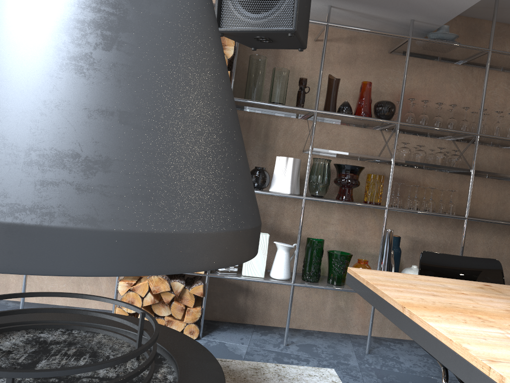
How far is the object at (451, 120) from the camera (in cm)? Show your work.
Edges: (453, 104), (451, 129)
Physical size ≈ 17.7 cm
Size in the image = √((453 - 451)² + (129 - 104)²) = 25 px
Focal length ≈ 440 px
Distance = focal length × physical size / size in the image = 440 × 17.7 / 25 = 311.5 cm
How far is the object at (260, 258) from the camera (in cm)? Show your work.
Edges: (261, 232), (256, 277)
Physical size ≈ 30.4 cm
Size in the image = √((261 - 256)² + (277 - 232)²) = 45 px
Distance = focal length × physical size / size in the image = 440 × 30.4 / 45 = 297.2 cm
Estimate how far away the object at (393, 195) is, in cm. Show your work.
Edges: (396, 182), (392, 207)
Physical size ≈ 18.0 cm
Size in the image = √((396 - 392)² + (207 - 182)²) = 25 px
Distance = focal length × physical size / size in the image = 440 × 18.0 / 25 = 316.8 cm
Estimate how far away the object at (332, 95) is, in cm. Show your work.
Edges: (334, 77), (329, 111)
Physical size ≈ 23.7 cm
Size in the image = √((334 - 329)² + (111 - 77)²) = 34 px
Distance = focal length × physical size / size in the image = 440 × 23.7 / 34 = 306.7 cm
